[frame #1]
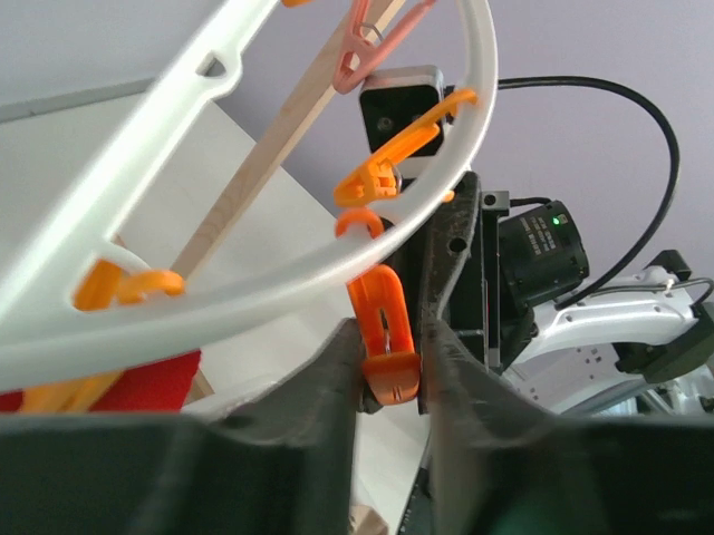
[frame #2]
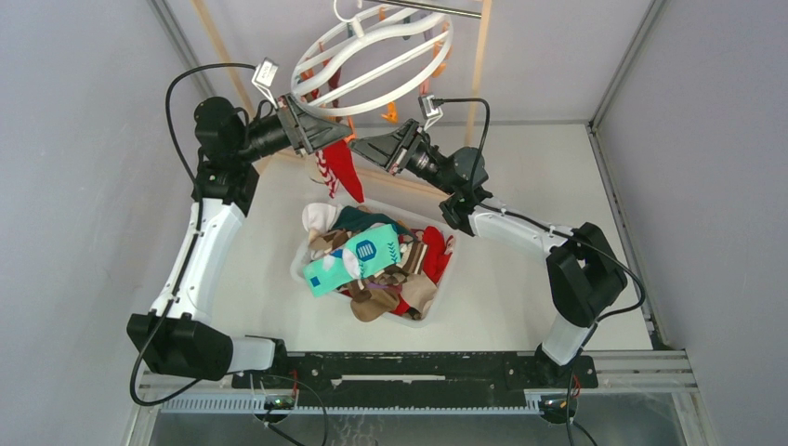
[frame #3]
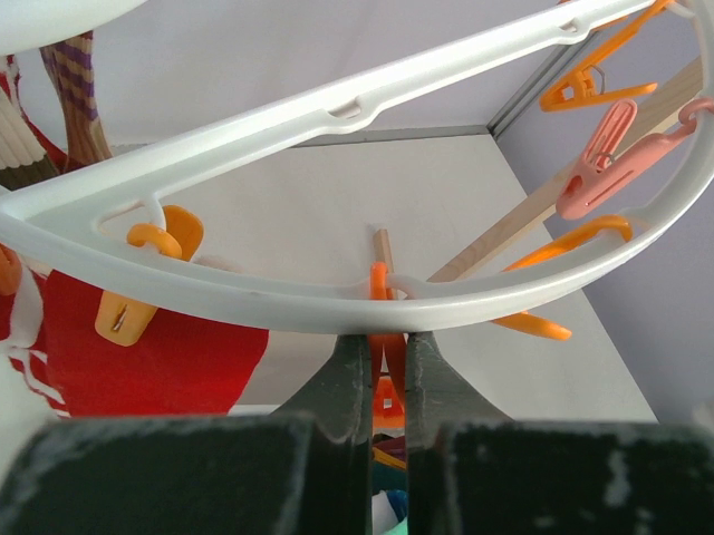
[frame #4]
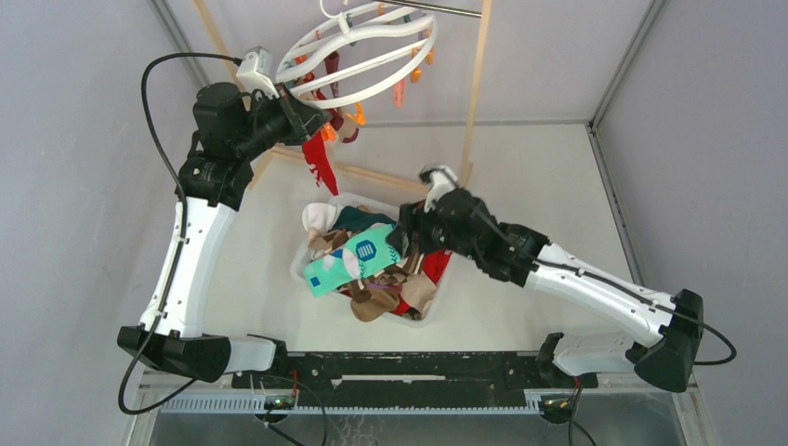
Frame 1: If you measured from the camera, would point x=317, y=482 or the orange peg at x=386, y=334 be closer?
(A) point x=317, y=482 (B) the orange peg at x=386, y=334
A
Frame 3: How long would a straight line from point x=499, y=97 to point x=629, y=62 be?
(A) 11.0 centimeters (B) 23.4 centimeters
B
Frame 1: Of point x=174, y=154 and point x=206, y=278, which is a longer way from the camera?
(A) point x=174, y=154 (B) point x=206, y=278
A
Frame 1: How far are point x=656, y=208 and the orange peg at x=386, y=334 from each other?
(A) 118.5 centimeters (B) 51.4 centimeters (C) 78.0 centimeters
C
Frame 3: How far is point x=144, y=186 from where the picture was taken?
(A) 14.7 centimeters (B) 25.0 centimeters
A
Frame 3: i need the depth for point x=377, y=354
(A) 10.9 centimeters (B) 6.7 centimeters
A
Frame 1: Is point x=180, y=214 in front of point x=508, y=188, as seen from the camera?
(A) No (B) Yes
B
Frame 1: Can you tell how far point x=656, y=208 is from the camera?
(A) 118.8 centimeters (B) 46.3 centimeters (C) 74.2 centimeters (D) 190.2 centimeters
C
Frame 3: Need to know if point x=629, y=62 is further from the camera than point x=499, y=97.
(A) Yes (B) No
B
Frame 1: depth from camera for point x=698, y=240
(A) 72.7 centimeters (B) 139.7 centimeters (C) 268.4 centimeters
A
